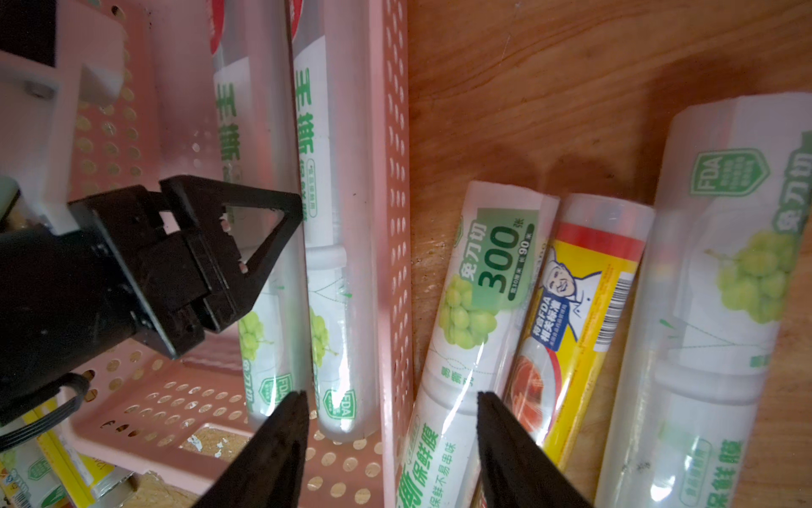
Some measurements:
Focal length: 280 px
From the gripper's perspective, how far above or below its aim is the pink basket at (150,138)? 5.7 cm up.
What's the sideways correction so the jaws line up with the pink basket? 22.0 cm left.
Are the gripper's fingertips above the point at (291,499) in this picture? Yes.
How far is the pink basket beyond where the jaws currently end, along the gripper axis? About 20.0 cm.
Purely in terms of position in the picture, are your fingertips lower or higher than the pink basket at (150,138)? Lower.
